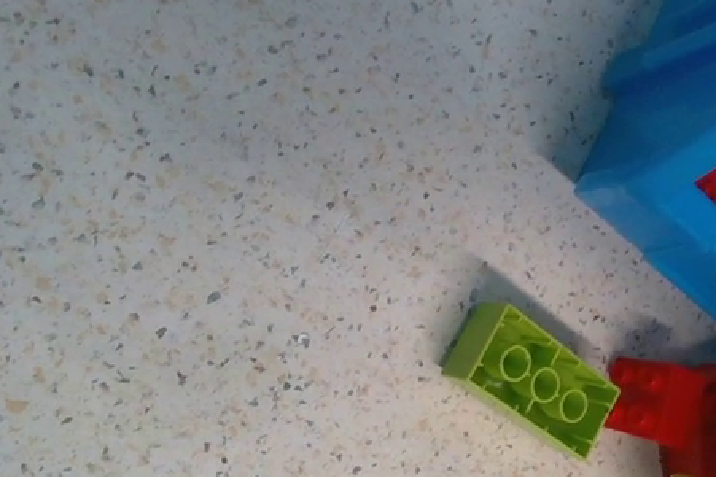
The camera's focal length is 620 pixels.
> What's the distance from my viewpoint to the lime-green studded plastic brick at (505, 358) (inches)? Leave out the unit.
9.0
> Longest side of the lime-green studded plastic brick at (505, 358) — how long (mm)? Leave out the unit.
66
